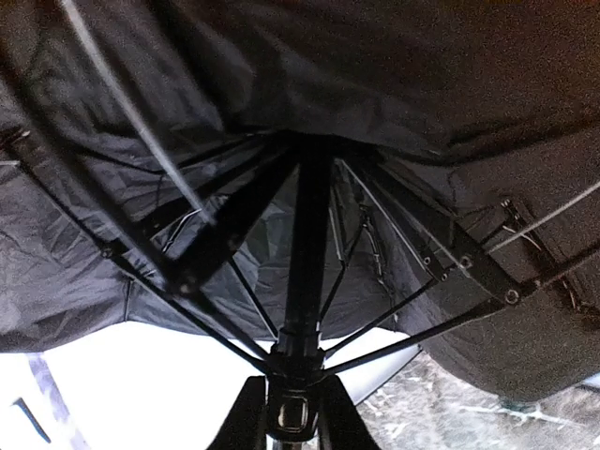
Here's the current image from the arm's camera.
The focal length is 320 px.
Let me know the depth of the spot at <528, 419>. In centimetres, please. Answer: About 39.3 cm.
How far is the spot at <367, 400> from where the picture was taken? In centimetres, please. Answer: About 64.4 cm.
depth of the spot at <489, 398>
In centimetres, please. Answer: About 48.7 cm.
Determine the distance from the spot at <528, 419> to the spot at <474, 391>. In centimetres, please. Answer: About 14.1 cm.
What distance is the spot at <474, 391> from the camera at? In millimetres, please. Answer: About 525 mm.
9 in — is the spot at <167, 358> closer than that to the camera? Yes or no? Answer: No.
